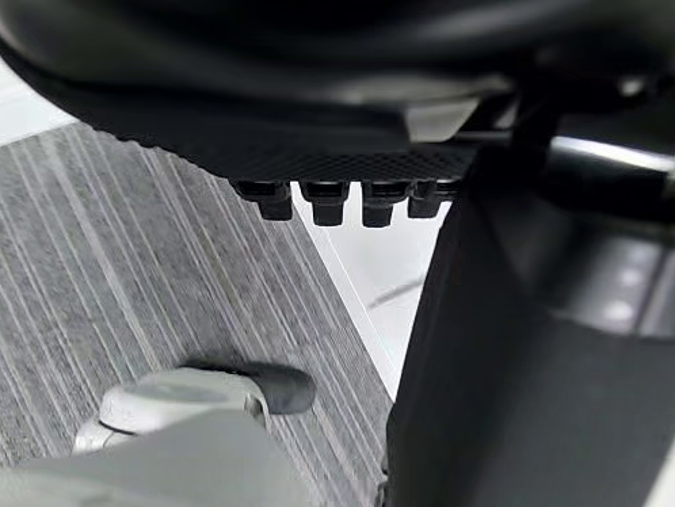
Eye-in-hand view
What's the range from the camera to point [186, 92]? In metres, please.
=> 0.054
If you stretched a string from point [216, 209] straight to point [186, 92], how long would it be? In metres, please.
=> 0.580
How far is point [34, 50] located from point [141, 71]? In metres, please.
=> 0.014
